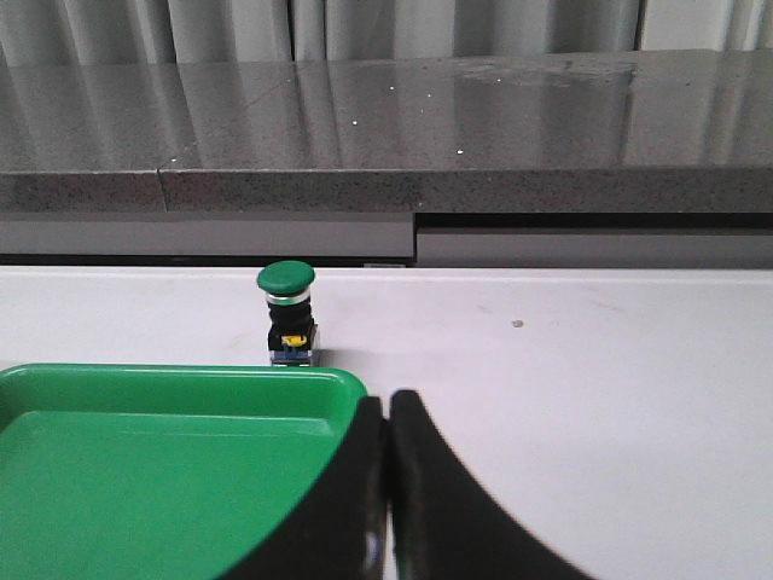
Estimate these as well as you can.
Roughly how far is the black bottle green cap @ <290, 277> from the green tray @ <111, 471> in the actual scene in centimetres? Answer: The 3D distance between the black bottle green cap @ <290, 277> and the green tray @ <111, 471> comes to 15.4 cm.
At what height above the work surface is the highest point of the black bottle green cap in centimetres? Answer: Measured up from the work surface, the highest point of the black bottle green cap is at 7.7 cm.
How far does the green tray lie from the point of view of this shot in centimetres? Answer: The camera's distance to the green tray comes out to 34.7 cm.
